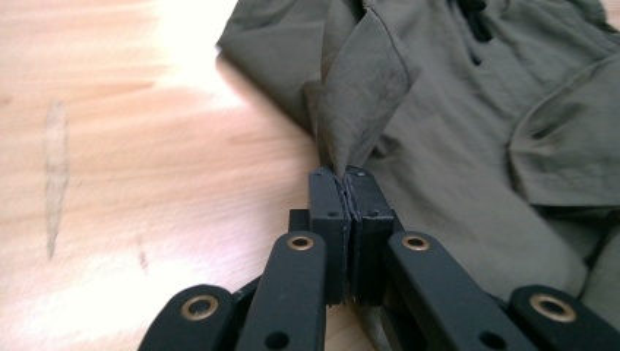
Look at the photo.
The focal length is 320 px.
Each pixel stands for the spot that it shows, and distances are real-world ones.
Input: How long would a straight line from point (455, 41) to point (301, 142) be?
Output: 19.5 cm
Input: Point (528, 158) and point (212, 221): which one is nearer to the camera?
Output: Point (212, 221)
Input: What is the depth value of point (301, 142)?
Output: 21.1 cm
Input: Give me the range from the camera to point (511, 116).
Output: 26.5 cm
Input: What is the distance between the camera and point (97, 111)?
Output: 19.1 cm
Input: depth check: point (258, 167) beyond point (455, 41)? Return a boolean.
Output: False
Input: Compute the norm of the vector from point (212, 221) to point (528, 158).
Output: 23.5 cm
